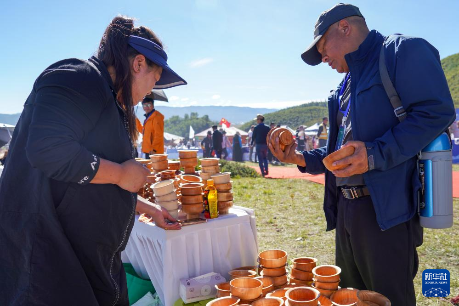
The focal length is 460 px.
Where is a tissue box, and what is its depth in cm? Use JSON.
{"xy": [200, 287], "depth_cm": 200.7}
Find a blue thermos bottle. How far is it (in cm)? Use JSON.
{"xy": [436, 183], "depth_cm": 155.0}
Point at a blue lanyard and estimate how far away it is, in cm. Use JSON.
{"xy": [339, 98], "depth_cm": 189.8}
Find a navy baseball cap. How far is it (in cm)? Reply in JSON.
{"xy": [324, 26], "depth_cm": 178.2}
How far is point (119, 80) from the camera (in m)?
1.413
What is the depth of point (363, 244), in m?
1.675
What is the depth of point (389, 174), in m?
1.598
